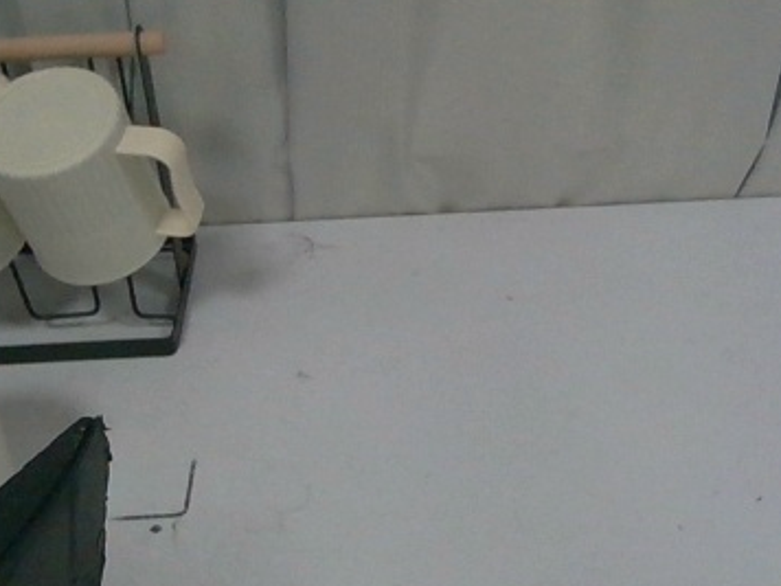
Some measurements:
Not the length, the width: how wide is the cup at [62, 154]? Use cm. A rough figure will do. Don't use digits. Eight centimetres.
What's the camera's distance to the cup at [62, 154]? Use cm. A rough figure will do. Don't use digits. Forty-two centimetres.
